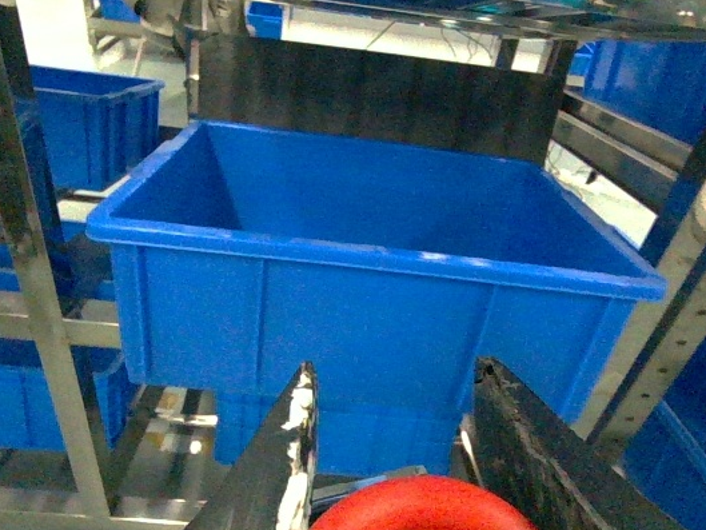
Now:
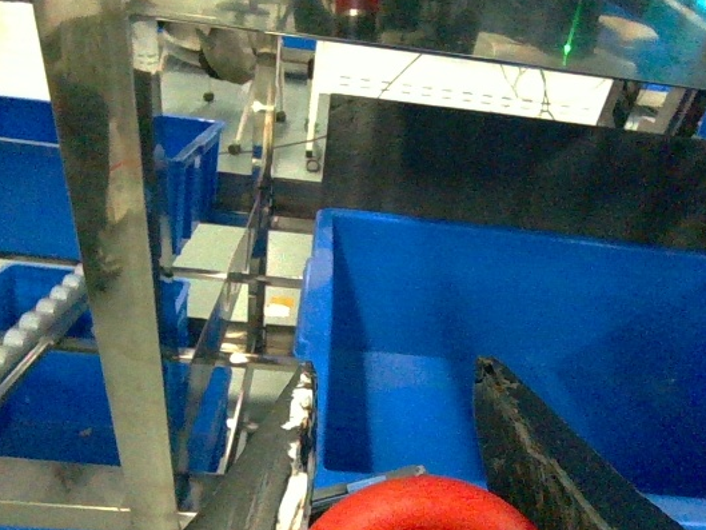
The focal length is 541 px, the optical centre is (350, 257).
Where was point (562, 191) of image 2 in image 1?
[386, 107]
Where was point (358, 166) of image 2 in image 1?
[225, 86]
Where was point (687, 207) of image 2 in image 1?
[488, 122]
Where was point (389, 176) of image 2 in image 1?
[249, 95]
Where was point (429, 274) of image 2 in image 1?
[285, 173]
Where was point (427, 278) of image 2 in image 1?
[284, 177]
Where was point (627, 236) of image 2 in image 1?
[443, 146]
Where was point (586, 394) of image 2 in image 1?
hidden
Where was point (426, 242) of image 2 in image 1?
[280, 146]
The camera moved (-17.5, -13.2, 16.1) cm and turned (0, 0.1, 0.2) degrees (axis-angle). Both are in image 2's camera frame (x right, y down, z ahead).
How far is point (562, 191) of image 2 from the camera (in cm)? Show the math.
Match in image 1: (386, 107)
Lens distortion: small
Without the rotation = (386, 107) rotated by (0, -0.1, -0.2) degrees = (385, 107)
Parallax in x = 385 - 562 = -177 px
Pixels from centre = 385 - 350 = 35 px
Depth = (focal length × move right - pixels from centre × move ahead) / parallax = (541 × (-17.5) - 35 × 16.1) / (-177) = (-9467.5 - 563.5) / (-177) = -10031 / (-177) = 56.7 cm
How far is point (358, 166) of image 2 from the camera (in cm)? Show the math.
Match in image 1: (225, 86)
Lens distortion: small
Without the rotation = (225, 86) rotated by (0, -0.1, -0.2) degrees = (223, 86)
Parallax in x = 223 - 358 = -135 px
Pixels from centre = 223 - 350 = -127 px
Depth = (focal length × move right - pixels from centre × move ahead) / parallax = (541 × (-17.5) - (-127) × 16.1) / (-135) = (-9467.5 - (-2044.7)) / (-135) = -7422.8 / (-135) = 55.0 cm
